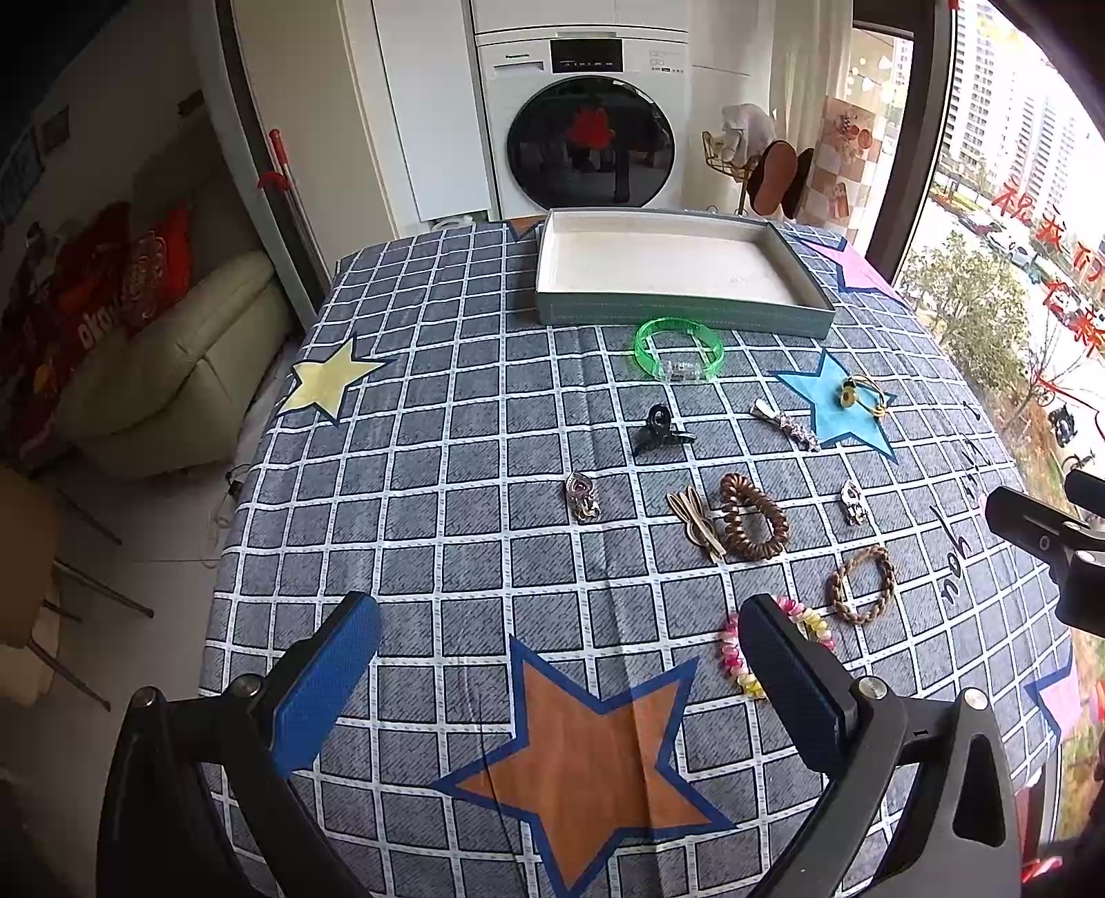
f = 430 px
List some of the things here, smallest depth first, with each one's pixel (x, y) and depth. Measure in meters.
1. colorful beaded bracelet: [733, 662]; 0.208 m
2. brown braided hair tie: [879, 553]; 0.231 m
3. silver hair clip: [856, 514]; 0.247 m
4. brown braided hair tie: [737, 490]; 0.263 m
5. silver hair clip: [583, 504]; 0.268 m
6. black hair claw clip: [657, 431]; 0.282 m
7. silver hair clip: [760, 409]; 0.302 m
8. green plastic headband: [646, 359]; 0.329 m
9. green rectangular tray: [597, 266]; 0.431 m

